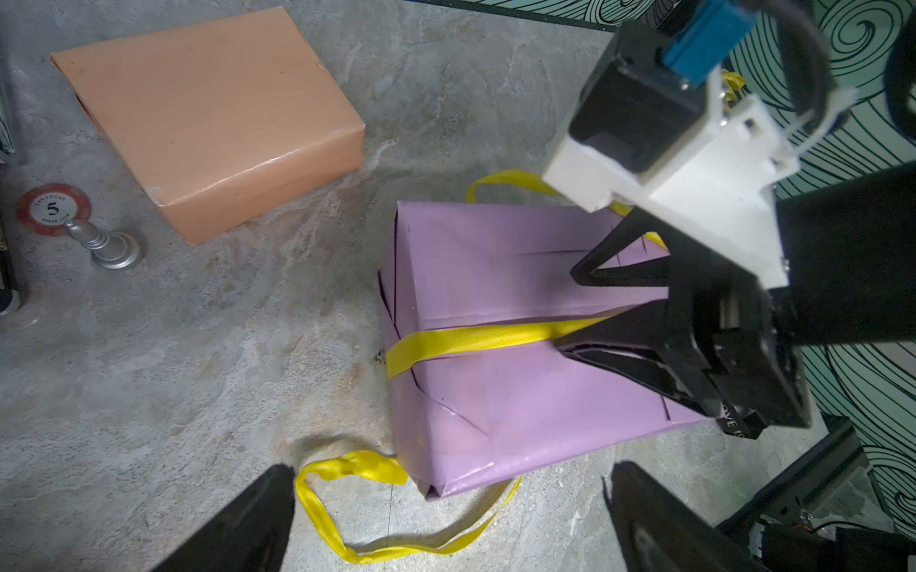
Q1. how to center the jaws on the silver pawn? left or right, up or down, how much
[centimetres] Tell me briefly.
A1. 24.7 cm left and 0.7 cm up should do it.

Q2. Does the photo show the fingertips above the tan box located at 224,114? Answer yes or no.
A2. No.

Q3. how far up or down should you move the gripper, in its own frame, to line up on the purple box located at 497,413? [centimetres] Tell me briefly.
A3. It's 5.4 cm down in the gripper's frame.

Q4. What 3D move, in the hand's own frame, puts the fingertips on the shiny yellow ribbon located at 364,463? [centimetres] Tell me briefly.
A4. You'd move 7.0 cm left, 14.2 cm down and 10.9 cm forward.

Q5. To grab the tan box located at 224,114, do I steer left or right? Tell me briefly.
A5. Hmm, left.

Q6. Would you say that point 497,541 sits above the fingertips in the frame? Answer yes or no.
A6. No.

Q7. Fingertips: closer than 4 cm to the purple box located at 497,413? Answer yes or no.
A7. No

